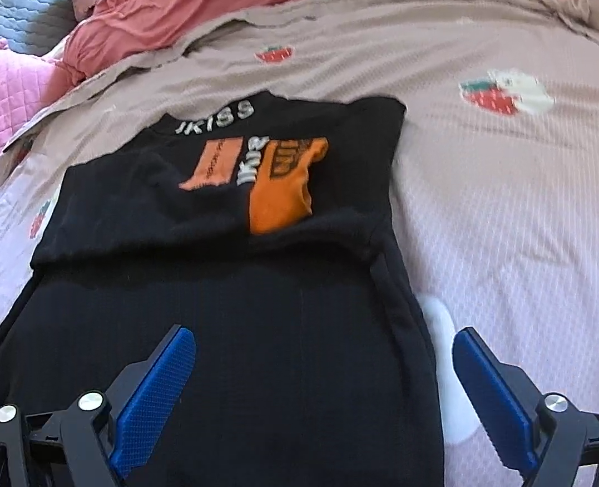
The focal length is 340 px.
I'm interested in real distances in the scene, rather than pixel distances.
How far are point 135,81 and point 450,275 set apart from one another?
1.992ft

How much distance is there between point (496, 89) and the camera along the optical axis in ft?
0.882

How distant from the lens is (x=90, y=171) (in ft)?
1.092

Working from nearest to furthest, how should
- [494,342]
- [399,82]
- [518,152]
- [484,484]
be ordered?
[484,484], [494,342], [518,152], [399,82]

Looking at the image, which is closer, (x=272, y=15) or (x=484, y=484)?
(x=484, y=484)

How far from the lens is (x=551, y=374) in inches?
5.35

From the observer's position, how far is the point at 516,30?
335 millimetres

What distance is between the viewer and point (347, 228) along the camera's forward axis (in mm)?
214

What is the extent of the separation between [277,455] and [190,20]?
2.176 ft

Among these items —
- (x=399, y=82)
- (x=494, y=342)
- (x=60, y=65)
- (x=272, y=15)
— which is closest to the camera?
(x=494, y=342)

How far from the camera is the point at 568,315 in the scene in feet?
0.490

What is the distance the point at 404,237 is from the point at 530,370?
0.379 ft

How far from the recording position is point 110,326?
0.232 metres

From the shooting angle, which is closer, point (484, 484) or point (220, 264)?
point (484, 484)

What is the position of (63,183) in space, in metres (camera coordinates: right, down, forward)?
(-0.309, -0.076, 0.362)

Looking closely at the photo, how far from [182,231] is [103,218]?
0.354 feet

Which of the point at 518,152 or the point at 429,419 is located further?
the point at 518,152

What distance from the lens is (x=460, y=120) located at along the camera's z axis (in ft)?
0.864

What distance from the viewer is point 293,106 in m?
0.327

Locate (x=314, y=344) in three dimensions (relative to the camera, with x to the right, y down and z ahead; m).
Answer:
(0.008, 0.057, 0.186)

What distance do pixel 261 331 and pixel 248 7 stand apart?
590 mm

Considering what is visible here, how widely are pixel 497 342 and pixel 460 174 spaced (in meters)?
0.131

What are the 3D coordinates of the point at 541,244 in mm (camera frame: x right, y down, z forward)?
(156, 1, 180)
